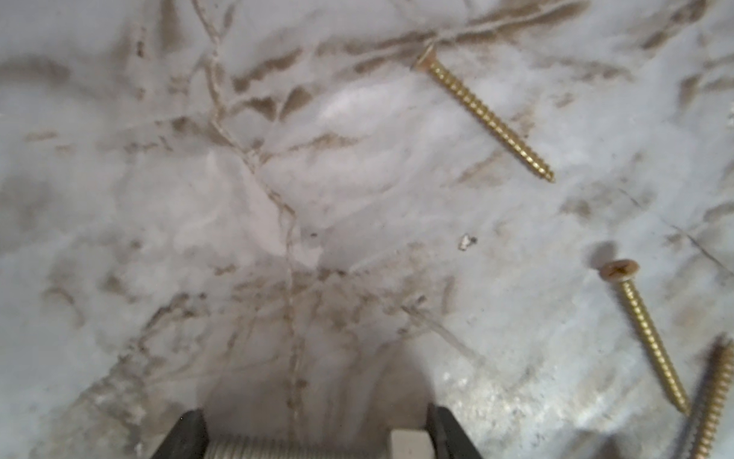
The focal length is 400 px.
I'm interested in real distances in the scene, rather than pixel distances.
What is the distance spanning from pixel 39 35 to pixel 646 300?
15.0cm

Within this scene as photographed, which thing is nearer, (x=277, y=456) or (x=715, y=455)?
(x=277, y=456)

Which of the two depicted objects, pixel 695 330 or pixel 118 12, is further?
pixel 695 330

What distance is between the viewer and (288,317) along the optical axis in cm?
9.6

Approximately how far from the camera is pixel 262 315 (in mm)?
96

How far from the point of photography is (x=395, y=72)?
0.090m

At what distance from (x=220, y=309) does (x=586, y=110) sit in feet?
0.307

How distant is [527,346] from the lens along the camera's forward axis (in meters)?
0.102

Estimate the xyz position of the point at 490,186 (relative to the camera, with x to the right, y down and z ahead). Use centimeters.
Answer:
(2.7, -0.9, 9.6)

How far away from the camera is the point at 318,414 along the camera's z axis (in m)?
0.100

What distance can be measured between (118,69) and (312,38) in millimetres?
44

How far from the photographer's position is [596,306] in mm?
102

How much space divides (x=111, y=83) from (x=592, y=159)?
0.110 meters

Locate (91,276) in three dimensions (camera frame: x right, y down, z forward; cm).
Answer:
(-6.6, 1.0, 9.1)

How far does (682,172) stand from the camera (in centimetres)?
9.9

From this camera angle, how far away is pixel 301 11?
87mm

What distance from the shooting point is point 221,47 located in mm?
86

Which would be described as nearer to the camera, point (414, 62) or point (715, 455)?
point (414, 62)

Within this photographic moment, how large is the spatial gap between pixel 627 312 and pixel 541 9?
67mm

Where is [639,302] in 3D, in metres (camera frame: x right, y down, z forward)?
(0.060, 0.015, 0.100)
